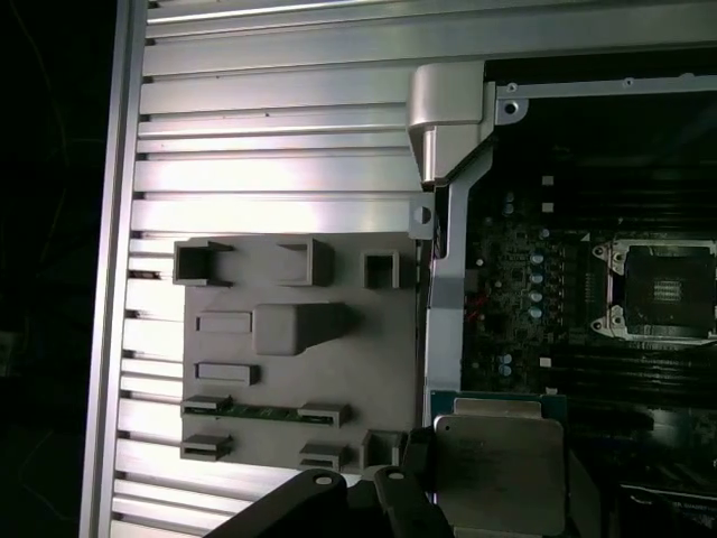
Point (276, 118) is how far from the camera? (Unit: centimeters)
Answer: 38.9 cm
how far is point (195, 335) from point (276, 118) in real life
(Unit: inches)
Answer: 8.0 in
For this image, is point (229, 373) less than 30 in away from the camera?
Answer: Yes
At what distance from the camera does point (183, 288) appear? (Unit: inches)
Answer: 15.8 in
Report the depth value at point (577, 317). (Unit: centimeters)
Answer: 31.5 cm
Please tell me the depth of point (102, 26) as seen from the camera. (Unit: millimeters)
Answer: 1440 mm
